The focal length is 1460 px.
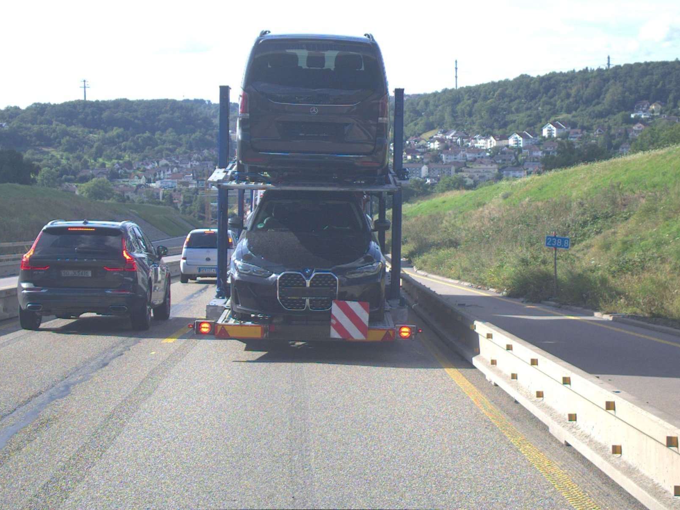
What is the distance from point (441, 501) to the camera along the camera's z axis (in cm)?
812

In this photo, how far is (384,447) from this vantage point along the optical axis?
10.2m

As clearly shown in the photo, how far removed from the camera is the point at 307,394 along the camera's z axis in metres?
13.4

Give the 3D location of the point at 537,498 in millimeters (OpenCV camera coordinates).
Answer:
(1109, 1361, 8209)

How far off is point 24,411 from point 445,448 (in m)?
3.70

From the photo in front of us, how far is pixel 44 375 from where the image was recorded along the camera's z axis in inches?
580

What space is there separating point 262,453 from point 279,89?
748cm

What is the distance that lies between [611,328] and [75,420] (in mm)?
13362

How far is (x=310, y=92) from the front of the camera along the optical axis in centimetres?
1683

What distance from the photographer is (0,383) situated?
45.5ft

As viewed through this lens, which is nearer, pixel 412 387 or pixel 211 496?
pixel 211 496

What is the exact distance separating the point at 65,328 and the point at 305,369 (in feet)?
22.7

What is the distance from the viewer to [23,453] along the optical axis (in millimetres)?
9817

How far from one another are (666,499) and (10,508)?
3484 mm

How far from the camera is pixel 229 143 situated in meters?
19.7

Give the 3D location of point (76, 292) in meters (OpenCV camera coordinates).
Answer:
(-3.67, 0.52, 20.22)

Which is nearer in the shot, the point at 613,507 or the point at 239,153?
the point at 613,507

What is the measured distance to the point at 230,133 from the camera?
64.5 ft

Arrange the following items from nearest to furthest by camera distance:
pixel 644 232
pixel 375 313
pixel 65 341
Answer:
pixel 375 313 → pixel 65 341 → pixel 644 232

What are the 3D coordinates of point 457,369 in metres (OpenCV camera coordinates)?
(1.29, 1.25, 16.07)

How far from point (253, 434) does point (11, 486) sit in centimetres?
264

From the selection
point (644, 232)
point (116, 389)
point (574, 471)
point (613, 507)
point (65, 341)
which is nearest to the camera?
point (613, 507)

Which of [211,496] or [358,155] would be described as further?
[358,155]
